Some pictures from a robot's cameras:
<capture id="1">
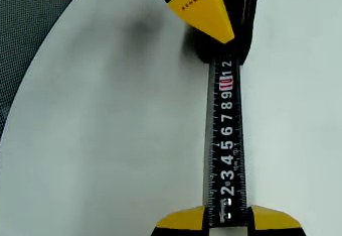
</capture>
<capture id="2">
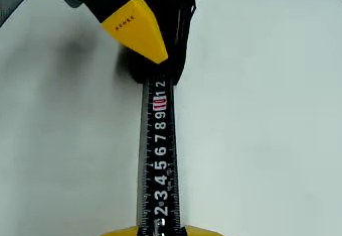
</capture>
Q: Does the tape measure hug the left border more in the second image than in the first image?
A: Yes.
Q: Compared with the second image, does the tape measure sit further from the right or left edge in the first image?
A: Left.
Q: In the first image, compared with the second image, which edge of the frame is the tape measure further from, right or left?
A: Left.
